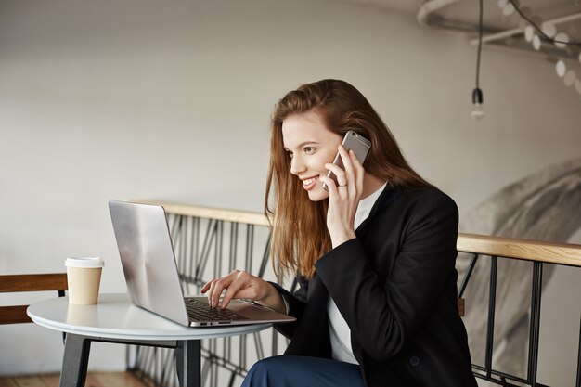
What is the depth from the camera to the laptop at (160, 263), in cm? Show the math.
Edges: (108, 201), (253, 324)
True size across the line of sight ≈ 39.5 cm
Size in pixels = √((253 − 108)² + (324 − 201)²) = 190 px
Focal length ≈ 700 px
Depth = focal length × true size / size in pixels = 700 × 39.5 / 190 = 145.5 cm
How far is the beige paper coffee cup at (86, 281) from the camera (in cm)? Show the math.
Edges: (84, 256), (84, 305)
True size across the line of sight ≈ 11.1 cm
Size in pixels = 305 − 256 = 49 px
Depth = focal length × true size / size in pixels = 700 × 11.1 / 49 = 158.6 cm
